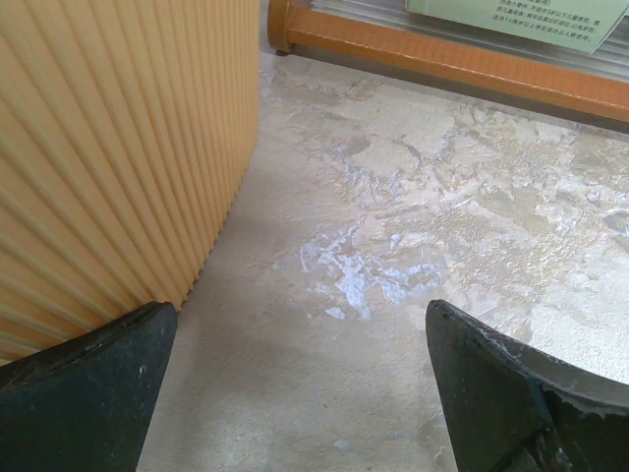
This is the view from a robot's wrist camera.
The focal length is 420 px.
Question: Checking: how far is the point at 455,214 from the point at 613,283?
a) 2.0 centimeters b) 8.0 centimeters c) 15.9 centimeters d) 4.0 centimeters
Answer: b

Question: Checking: how far is the point at 587,452 from the point at 156,224?
a) 20.6 centimeters b) 11.2 centimeters
Answer: b

Question: Checking: how far is the point at 33,443 from the point at 116,210?
a) 7.2 centimeters b) 3.5 centimeters c) 5.1 centimeters d) 10.3 centimeters
Answer: c

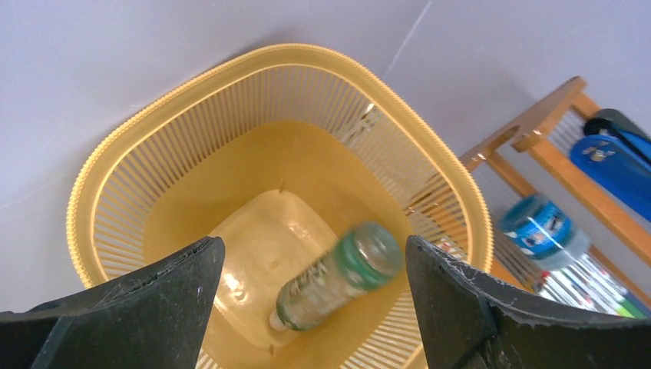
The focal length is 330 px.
Question: Checking: how far is the point at 494,55 from the point at 416,16?
a) 17.9 centimeters b) 12.0 centimeters
Answer: b

Question: Checking: how far is the point at 224,117 from the point at 42,73?
a) 26.3 centimeters b) 8.1 centimeters c) 14.6 centimeters
Answer: c

Question: Checking: how far is the point at 322,196 from the point at 508,272?
a) 224.3 centimeters b) 108.5 centimeters c) 25.4 centimeters d) 52.5 centimeters
Answer: c

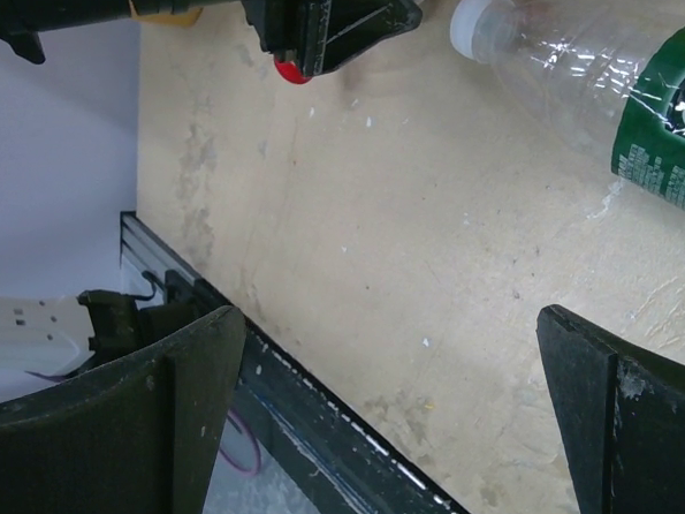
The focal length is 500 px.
Question: Checking: how far is the point at 141,125 from the point at 138,39?
a) 11.8 centimeters b) 6.2 centimeters
Answer: a

Question: Checking: how far is the point at 398,307 from the point at 409,355?
a) 6.1 centimeters b) 10.3 centimeters c) 3.6 centimeters
Answer: c

Question: Checking: how far is the point at 519,504 from the point at 487,254?
a) 27.7 centimeters b) 15.7 centimeters c) 48.6 centimeters d) 9.0 centimeters
Answer: b

